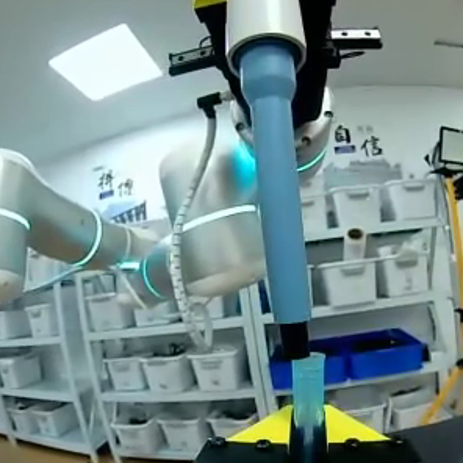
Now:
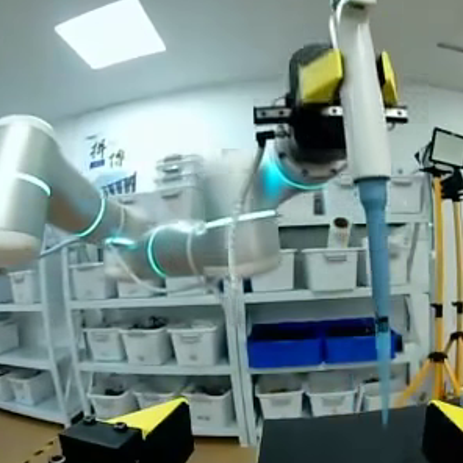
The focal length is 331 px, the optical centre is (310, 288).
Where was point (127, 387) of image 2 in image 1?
[151, 415]
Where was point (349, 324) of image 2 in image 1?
[373, 337]
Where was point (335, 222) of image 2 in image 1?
[349, 234]
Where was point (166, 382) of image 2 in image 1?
[190, 408]
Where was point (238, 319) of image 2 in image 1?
[259, 341]
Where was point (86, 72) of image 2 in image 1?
[86, 104]
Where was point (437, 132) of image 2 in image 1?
[444, 130]
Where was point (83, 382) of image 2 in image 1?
[107, 412]
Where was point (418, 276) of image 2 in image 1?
[439, 281]
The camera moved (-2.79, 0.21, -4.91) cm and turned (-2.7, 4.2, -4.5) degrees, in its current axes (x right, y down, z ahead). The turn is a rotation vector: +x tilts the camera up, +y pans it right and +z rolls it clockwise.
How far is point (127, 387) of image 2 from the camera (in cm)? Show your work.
In image 1: (151, 415)
Lens distortion: too large to triangulate
Depth ≈ 197.1 cm
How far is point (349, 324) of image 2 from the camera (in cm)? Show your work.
In image 1: (373, 337)
Lens distortion: small
With the camera's turn undone = (373, 337) rotated by (2.7, -4.2, 4.5) degrees = (345, 324)
Parallax in x = 345 - 349 = -4 px, too small to triangulate
Depth ≈ 230.5 cm
